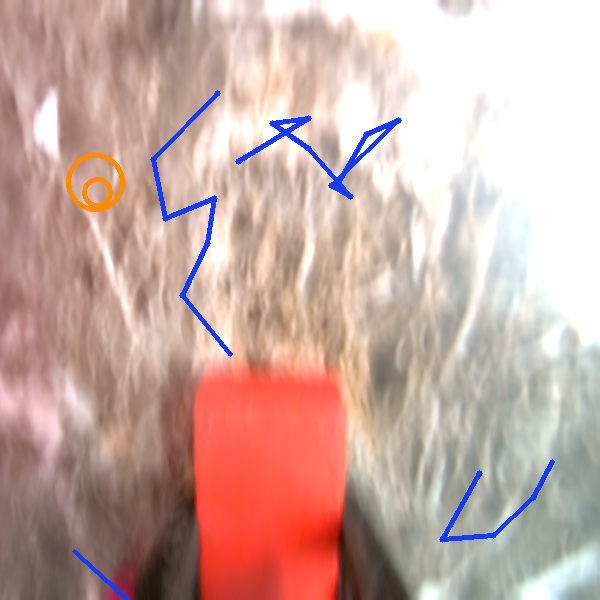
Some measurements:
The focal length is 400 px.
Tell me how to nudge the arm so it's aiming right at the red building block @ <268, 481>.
Left: 0.1 centimeters / up: 2.0 centimeters
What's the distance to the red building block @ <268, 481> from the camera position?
Around 7.9 centimeters
